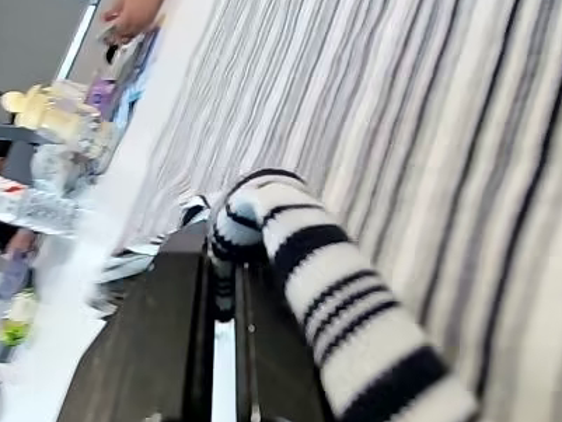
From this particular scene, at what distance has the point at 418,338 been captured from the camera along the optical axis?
0.202 ft

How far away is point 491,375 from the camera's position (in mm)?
90

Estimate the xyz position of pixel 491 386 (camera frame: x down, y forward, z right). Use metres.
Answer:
(0.035, 0.089, 0.042)

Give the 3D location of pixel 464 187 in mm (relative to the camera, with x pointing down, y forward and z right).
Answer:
(-7, 122, 50)

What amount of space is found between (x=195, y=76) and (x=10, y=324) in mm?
650

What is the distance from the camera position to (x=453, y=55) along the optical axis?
0.145 metres

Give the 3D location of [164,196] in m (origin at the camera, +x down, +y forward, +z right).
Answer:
(-0.011, 0.330, -0.093)

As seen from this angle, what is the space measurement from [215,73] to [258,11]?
63mm

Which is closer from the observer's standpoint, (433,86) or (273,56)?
(433,86)

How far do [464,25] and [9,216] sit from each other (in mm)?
724

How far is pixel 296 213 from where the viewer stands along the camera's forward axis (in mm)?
71

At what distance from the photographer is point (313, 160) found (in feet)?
0.555

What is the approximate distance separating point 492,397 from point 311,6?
0.205m

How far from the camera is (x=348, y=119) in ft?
0.533

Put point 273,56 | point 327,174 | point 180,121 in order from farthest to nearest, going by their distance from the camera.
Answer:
point 180,121 → point 273,56 → point 327,174

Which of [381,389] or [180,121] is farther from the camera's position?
[180,121]

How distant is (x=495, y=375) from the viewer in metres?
0.090

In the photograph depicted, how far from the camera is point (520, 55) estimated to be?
127 mm

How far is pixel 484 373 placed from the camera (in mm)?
91

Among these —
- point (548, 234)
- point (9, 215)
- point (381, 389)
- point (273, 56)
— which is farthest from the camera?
point (9, 215)

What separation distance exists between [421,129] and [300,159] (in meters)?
0.055

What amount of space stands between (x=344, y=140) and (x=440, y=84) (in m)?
0.036

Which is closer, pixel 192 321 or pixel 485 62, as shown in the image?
pixel 192 321
